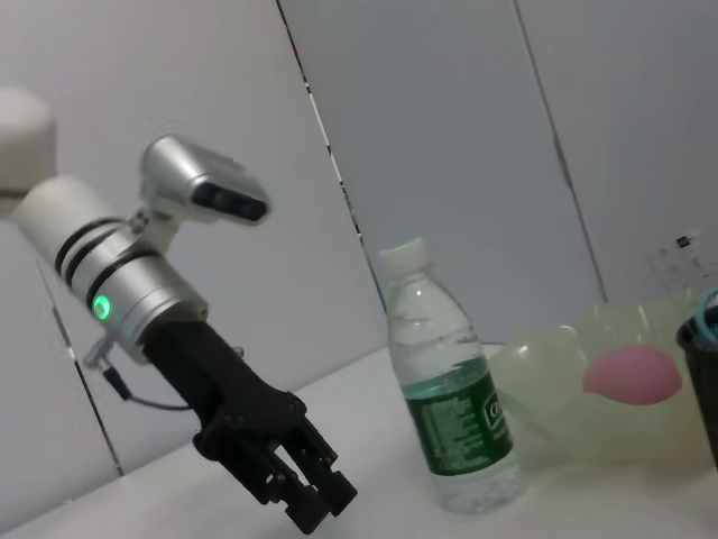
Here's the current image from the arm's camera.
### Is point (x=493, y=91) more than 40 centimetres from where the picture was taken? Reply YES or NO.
YES.

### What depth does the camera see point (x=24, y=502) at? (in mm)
758

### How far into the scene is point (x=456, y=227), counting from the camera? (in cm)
78.7

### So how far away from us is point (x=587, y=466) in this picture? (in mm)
447

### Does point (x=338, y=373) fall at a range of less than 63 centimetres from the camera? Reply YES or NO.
NO.

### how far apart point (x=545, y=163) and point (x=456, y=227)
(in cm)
16.6

